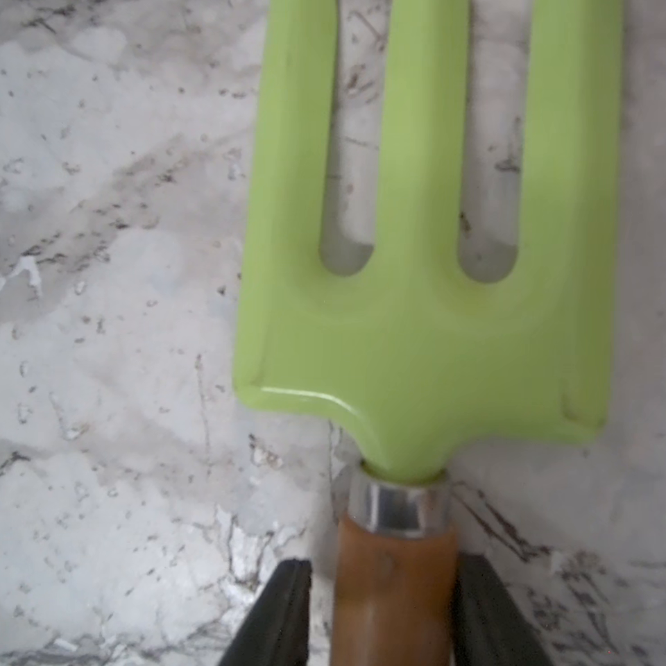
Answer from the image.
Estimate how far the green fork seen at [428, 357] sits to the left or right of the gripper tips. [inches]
right: 0.4 inches

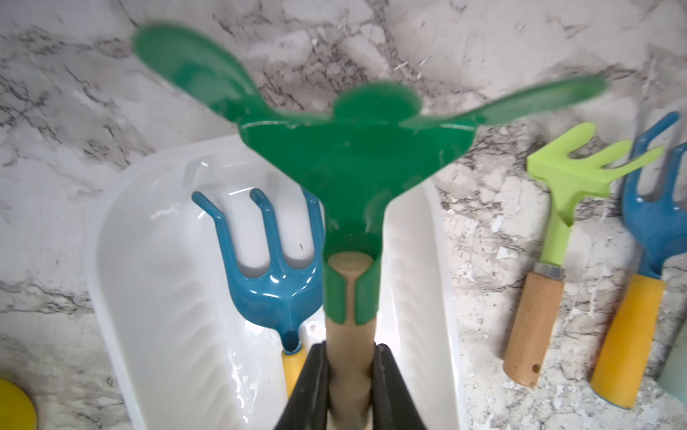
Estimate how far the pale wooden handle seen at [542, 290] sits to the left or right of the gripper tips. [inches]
right: 5.8 inches

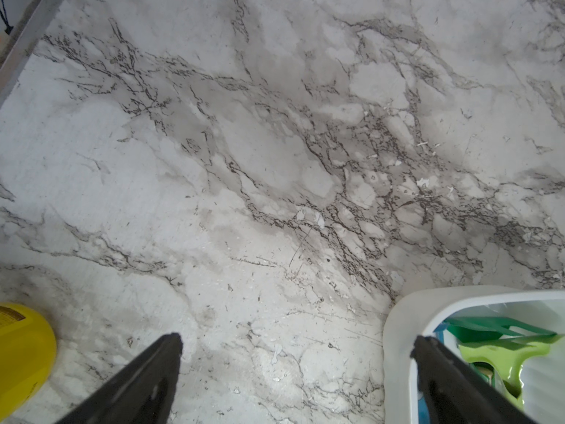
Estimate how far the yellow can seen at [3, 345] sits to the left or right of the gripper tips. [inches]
left: 7.2 inches

